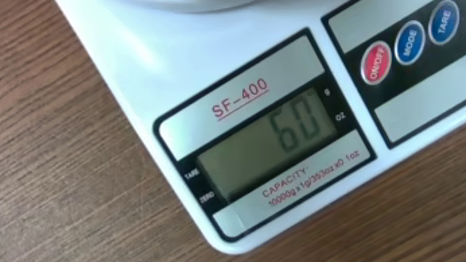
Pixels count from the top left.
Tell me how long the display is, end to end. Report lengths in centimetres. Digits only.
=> 5.0
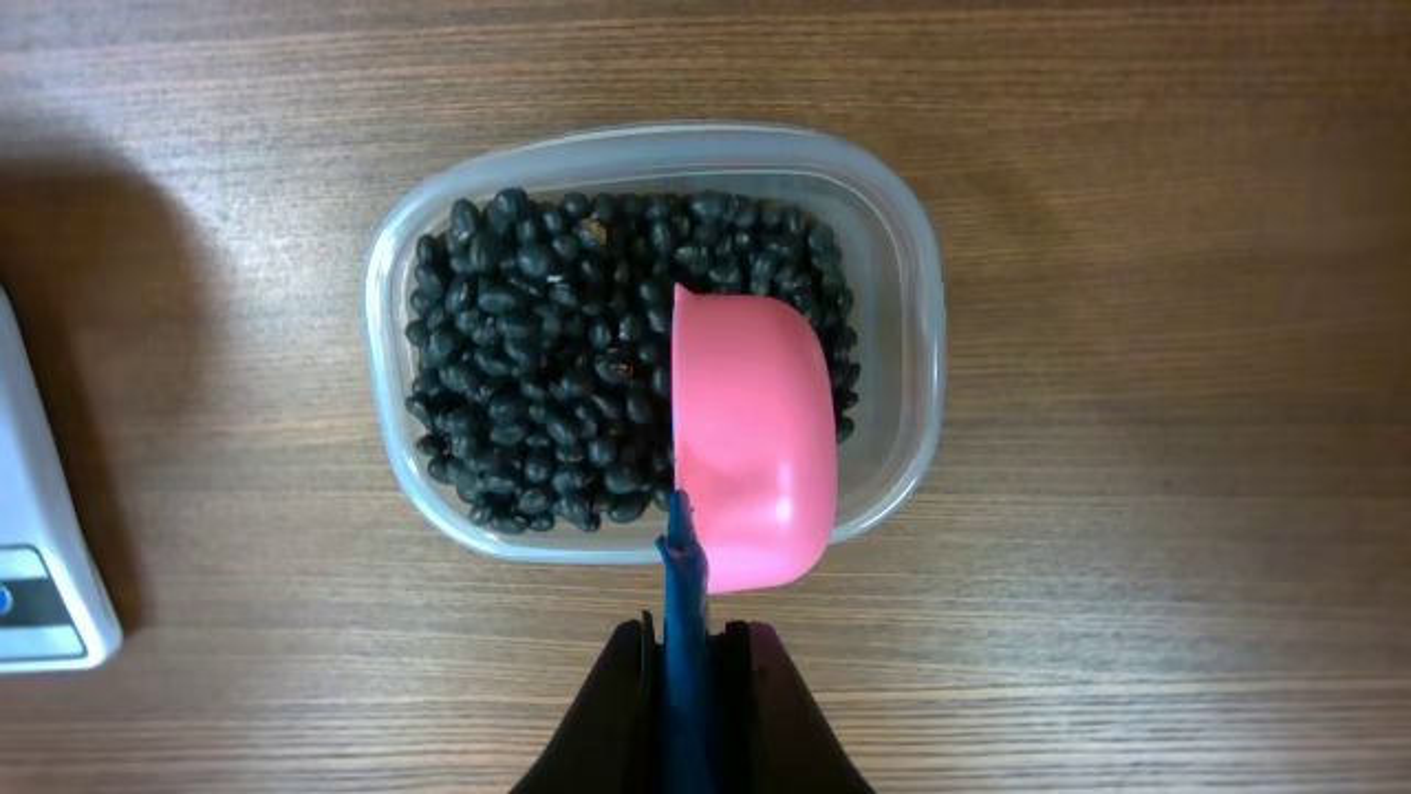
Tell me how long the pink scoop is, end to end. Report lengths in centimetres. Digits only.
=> 6.5
